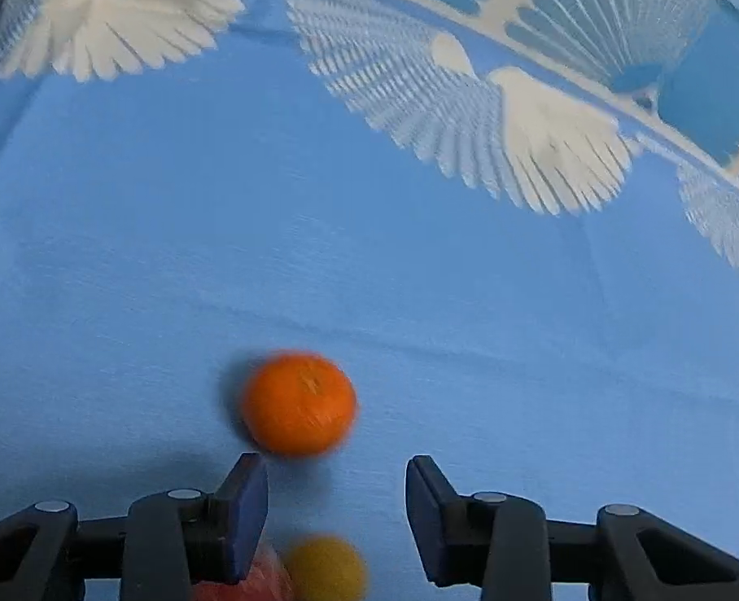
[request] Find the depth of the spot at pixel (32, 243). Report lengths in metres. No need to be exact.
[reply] The spot at pixel (32, 243) sits about 0.20 metres away.
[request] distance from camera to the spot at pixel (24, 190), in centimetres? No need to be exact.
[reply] The camera is 21 centimetres from the spot at pixel (24, 190).
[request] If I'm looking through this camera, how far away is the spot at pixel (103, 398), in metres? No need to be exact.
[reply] 0.18 metres, roughly.
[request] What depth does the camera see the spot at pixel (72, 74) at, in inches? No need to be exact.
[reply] I'd say 11 inches.
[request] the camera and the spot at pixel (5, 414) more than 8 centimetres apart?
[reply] yes
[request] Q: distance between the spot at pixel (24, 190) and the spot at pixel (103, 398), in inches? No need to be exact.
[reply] Somewhere around 4 inches.
